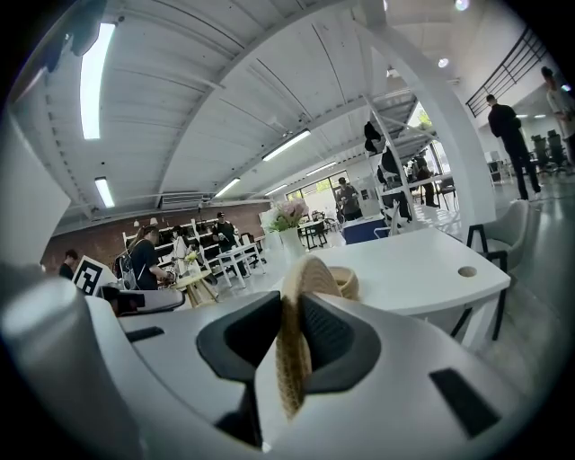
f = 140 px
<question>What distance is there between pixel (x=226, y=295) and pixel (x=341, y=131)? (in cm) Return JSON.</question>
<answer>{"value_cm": 473.7}</answer>
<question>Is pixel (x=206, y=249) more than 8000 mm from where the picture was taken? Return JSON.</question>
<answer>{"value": false}</answer>
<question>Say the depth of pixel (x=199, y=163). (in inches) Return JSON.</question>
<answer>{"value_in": 101.7}</answer>
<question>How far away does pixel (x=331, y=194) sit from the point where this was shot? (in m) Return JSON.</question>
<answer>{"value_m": 4.568}</answer>
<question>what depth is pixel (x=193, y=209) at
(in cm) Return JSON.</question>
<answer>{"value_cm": 400.5}</answer>
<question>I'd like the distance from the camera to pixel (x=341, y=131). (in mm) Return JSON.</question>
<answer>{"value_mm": 3022}</answer>
